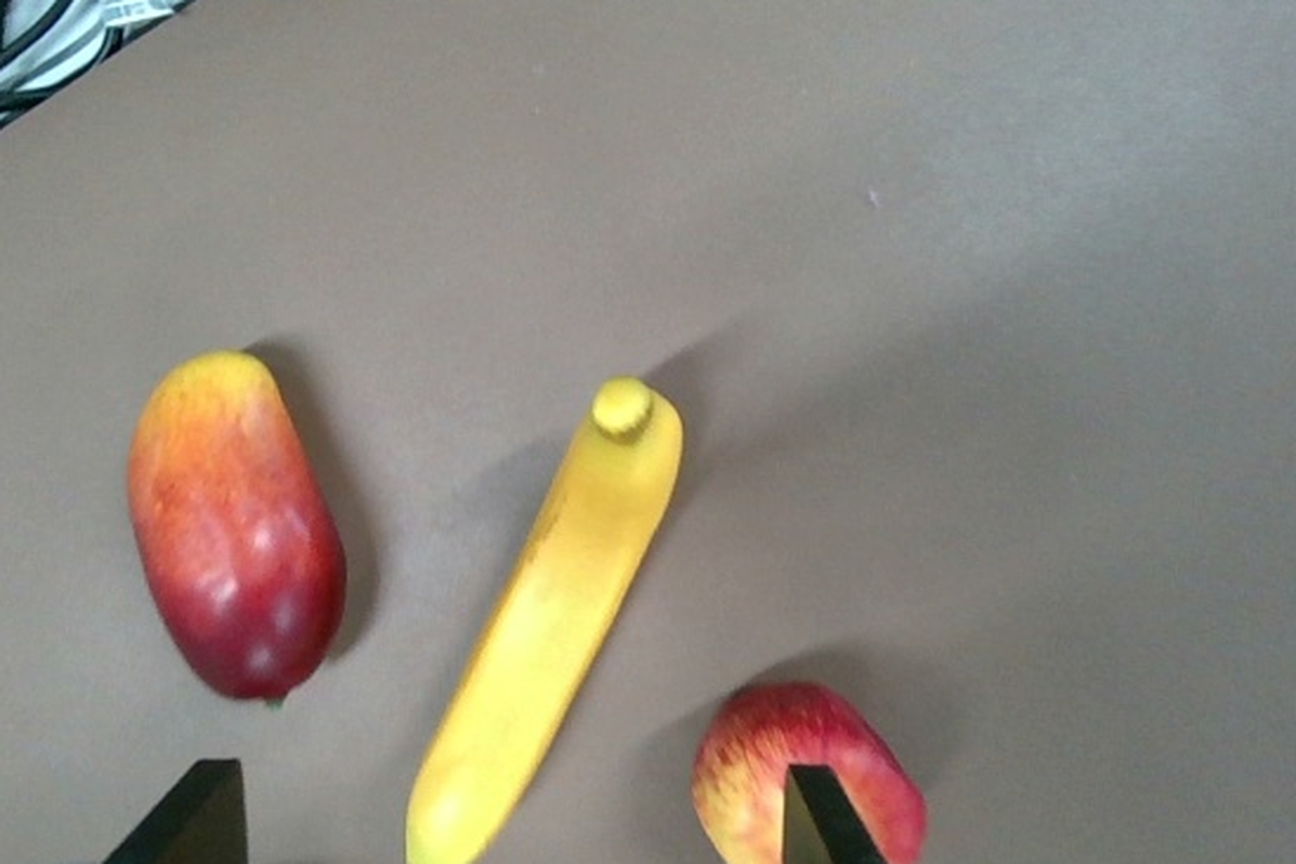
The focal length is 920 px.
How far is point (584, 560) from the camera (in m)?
0.300
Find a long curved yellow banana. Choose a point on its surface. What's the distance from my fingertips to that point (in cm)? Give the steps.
Where the fingertips would meet: at (514, 811), depth ≈ 16.4 cm
Long curved yellow banana: at (546, 631), depth ≈ 30.6 cm
Ahead = object depth - fingertip depth = 30.6 - 16.4 = 14.2 cm
Right of the fingertips ≈ 0.2 cm
Down from the fingertips ≈ -0.7 cm
Distance = √(ahead² + right² + down²) = √(14.2² + 0.2² + (-0.7)²) = 14.2 cm
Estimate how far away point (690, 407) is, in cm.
33.7
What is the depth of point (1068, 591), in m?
0.331
